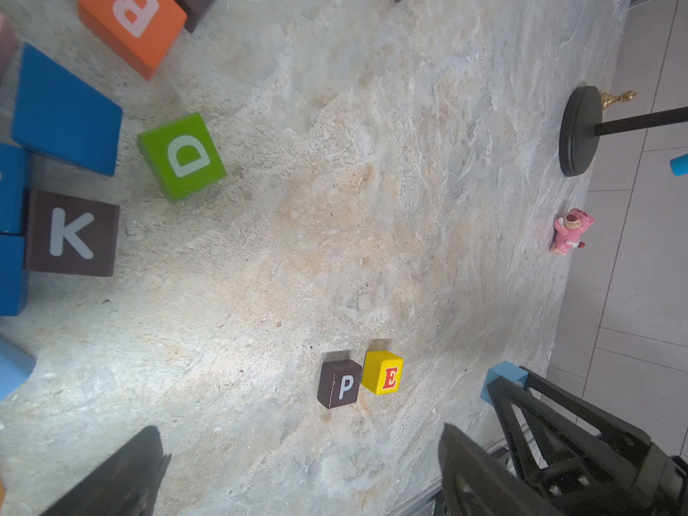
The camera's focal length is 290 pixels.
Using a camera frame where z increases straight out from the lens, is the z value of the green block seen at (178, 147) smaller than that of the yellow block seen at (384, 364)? yes
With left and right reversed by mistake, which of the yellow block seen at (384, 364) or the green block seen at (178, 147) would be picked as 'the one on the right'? the green block
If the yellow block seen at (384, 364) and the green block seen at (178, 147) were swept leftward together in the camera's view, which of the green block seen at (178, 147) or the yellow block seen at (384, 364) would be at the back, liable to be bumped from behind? the yellow block
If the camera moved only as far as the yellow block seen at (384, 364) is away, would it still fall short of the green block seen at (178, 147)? no
